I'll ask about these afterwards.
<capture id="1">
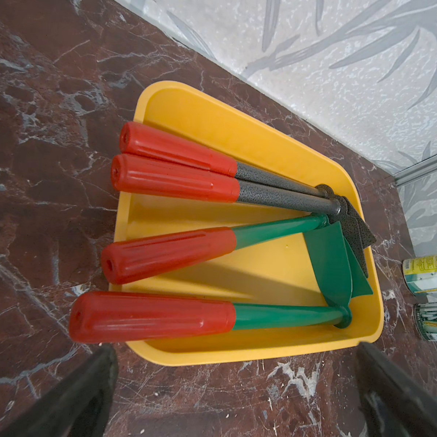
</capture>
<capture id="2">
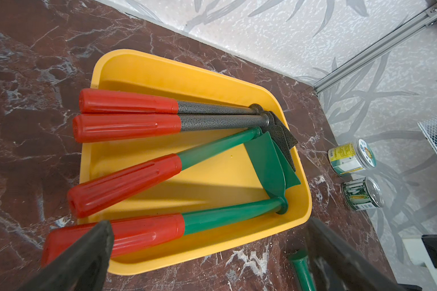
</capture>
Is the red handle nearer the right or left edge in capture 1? Left
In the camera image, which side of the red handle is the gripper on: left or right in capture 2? Right
